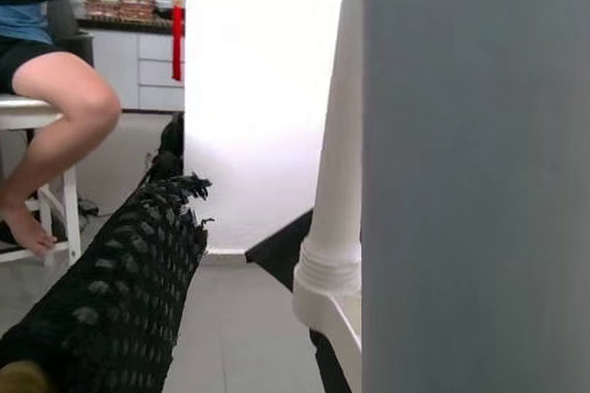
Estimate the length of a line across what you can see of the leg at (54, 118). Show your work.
True size ≈ 45.9 cm
Endpoints: (4, 218), (83, 63)
Size in the image = √((83 − 4)² + (218 − 63)²) = 174 px
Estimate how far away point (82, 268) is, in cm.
6.3
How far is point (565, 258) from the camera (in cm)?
4.6
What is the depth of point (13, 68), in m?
1.108
